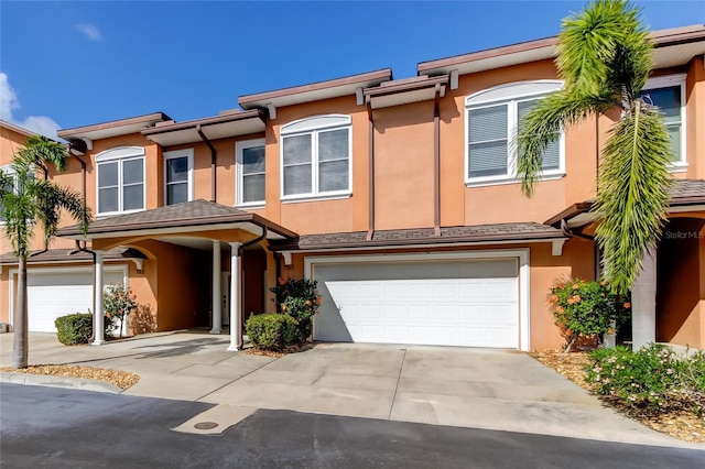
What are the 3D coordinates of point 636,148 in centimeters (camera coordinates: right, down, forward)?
(436, -133, 565)

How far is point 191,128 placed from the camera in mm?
12016

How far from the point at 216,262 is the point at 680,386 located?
1166 cm

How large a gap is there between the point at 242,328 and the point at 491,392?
6.41m

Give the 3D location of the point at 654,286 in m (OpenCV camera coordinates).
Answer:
(4.97, 0.86, 6.04)

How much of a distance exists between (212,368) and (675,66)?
12693 mm

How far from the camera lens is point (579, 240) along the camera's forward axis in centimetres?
909

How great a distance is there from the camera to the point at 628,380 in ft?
16.8

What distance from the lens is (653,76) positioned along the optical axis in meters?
8.89

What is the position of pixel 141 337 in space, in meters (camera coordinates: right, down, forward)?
(-6.66, 3.25, 11.60)

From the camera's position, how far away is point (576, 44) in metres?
6.14

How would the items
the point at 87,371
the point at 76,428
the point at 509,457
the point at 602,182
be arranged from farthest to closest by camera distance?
the point at 87,371 > the point at 602,182 > the point at 76,428 > the point at 509,457

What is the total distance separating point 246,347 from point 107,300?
5578mm

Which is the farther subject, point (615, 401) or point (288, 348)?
point (288, 348)

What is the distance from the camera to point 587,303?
8.08 meters

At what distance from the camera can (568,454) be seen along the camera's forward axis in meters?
4.12

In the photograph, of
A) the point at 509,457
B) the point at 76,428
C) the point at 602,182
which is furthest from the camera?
the point at 602,182

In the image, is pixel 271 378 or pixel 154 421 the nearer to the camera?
pixel 154 421

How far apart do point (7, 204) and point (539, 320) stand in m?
12.1

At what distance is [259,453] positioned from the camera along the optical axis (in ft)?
13.6

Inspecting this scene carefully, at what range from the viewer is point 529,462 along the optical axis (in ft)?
12.9

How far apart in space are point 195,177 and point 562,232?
1141 centimetres

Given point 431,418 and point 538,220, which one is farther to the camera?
point 538,220
